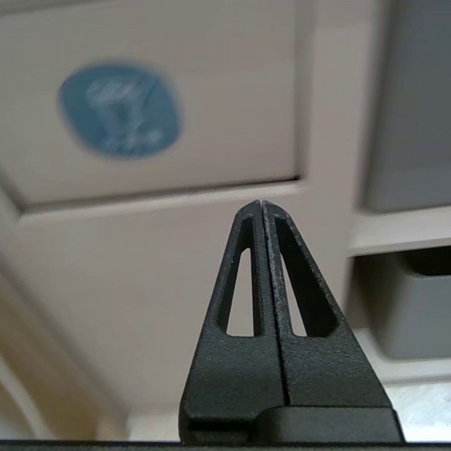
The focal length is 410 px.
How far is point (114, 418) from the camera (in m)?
0.78
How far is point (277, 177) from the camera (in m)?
0.41
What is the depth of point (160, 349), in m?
0.63
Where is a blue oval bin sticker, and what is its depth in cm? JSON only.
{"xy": [118, 109], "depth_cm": 34.4}
